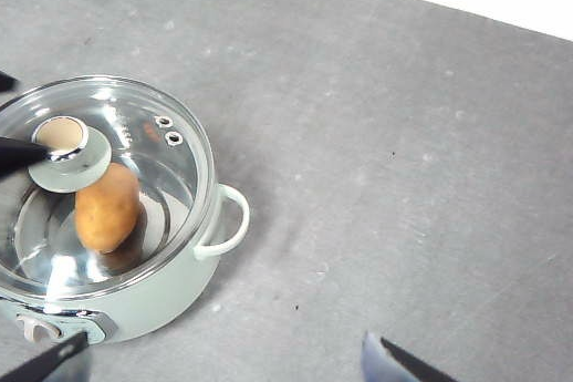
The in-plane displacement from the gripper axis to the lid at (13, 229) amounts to 0.221 meters left and 0.099 meters down.
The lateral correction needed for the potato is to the left.
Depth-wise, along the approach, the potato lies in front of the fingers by 0.336 meters.
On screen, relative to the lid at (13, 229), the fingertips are lower.
